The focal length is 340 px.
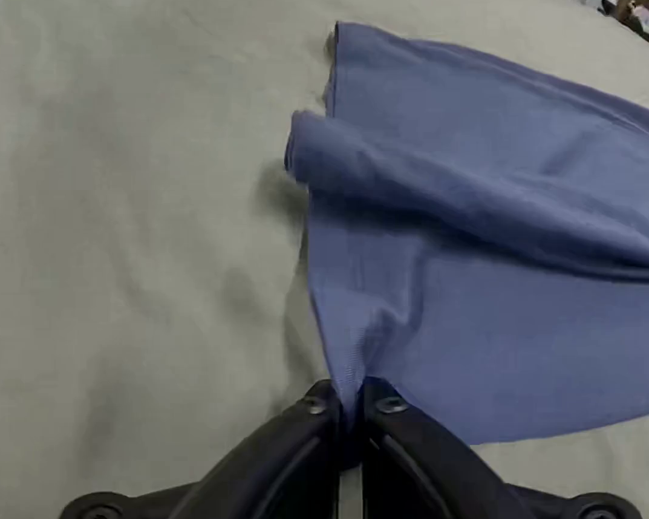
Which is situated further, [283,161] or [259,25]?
[259,25]

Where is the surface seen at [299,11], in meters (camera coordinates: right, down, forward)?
(-0.027, -0.226, 0.261)

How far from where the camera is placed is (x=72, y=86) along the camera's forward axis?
187 millimetres

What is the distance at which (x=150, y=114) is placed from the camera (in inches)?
7.08

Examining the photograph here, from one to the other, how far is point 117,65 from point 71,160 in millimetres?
97

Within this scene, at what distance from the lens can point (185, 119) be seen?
18.1 cm

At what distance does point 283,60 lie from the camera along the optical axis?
8.65 inches

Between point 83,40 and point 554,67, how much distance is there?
47.3 cm

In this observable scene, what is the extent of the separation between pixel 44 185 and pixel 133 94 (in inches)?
3.27

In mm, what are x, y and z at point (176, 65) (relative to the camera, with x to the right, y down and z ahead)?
(-107, -134, 203)

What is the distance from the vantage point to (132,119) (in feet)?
0.580

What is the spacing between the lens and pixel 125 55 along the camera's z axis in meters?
0.206

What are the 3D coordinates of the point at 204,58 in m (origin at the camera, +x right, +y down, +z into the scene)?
(-0.088, -0.142, 0.210)

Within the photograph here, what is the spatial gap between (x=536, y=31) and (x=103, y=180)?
1.695ft

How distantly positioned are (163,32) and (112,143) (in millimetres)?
136

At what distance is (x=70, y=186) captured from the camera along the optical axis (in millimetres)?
154

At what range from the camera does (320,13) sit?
263 millimetres

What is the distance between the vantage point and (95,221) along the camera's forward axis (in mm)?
151

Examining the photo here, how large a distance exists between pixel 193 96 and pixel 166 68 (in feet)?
0.142
